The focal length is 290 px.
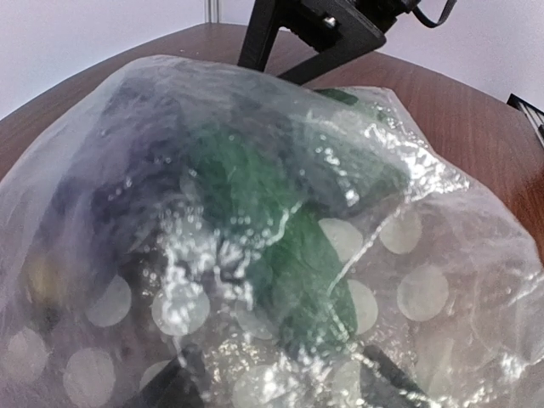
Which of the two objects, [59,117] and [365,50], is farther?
[59,117]

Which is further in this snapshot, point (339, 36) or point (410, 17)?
point (410, 17)

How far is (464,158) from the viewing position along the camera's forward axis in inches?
9.11

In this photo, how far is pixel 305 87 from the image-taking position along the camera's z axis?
0.983 ft

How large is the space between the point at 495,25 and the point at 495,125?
0.767 feet

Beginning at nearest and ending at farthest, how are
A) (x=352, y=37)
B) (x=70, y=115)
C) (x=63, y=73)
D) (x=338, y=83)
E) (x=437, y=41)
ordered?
(x=352, y=37) < (x=70, y=115) < (x=338, y=83) < (x=63, y=73) < (x=437, y=41)

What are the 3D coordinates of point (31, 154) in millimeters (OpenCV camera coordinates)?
(-243, -57, 205)

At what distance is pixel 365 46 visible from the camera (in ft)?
0.38

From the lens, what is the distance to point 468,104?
1.091 feet

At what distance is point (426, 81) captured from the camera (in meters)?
0.37

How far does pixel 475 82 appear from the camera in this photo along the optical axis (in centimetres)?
40.9

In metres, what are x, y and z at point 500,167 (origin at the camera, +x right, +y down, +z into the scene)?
(0.226, -0.047, 0.231)

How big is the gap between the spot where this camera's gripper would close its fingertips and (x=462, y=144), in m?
0.28

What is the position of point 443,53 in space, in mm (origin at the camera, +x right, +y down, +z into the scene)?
(300, -290, 409)

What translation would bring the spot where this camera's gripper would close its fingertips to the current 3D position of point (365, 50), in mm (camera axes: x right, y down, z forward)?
(40, -130, 24)

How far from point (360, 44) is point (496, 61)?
48.2 centimetres

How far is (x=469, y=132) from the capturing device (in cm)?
27.2

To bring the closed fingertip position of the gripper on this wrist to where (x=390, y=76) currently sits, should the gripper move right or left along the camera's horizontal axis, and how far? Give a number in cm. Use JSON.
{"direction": "right", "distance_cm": 15.8}

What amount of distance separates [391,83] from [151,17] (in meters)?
0.49

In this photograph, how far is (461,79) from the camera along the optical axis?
0.42 meters

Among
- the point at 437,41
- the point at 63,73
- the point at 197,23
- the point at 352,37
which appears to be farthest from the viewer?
the point at 197,23

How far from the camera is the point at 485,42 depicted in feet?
1.17

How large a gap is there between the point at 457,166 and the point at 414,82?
8.06 inches

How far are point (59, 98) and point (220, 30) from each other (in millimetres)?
346

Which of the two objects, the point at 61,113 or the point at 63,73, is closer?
the point at 61,113

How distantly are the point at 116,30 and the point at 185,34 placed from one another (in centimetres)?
14.0
